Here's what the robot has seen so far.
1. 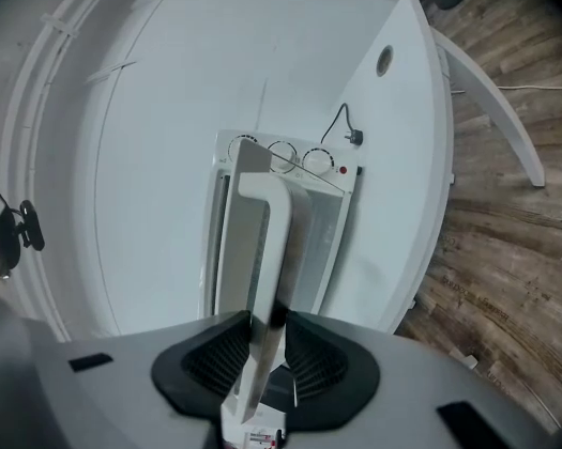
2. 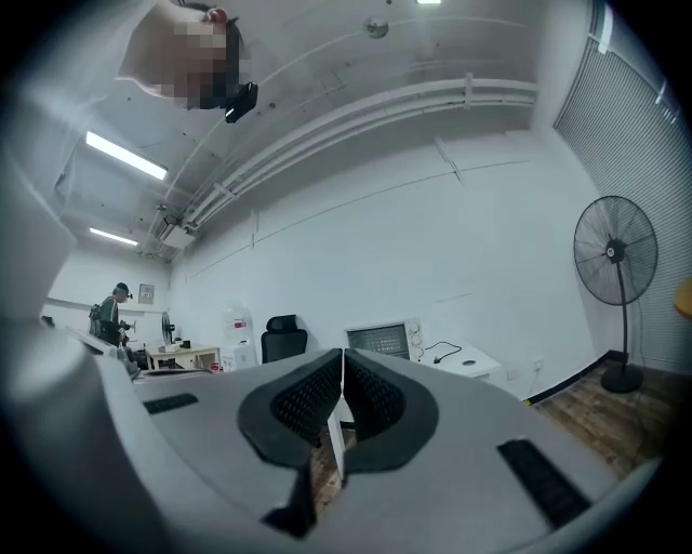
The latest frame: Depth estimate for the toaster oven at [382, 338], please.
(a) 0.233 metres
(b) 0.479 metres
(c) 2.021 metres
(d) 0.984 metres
(d) 0.984 metres
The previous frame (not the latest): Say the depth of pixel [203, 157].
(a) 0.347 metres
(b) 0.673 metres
(b) 0.673 metres
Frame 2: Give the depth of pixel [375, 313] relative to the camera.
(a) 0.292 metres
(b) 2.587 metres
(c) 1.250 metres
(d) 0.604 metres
(c) 1.250 metres
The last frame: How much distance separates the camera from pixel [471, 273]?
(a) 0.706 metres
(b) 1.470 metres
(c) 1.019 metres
(c) 1.019 metres
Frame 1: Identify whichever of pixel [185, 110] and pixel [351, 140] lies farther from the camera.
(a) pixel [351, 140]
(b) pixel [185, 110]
(b) pixel [185, 110]
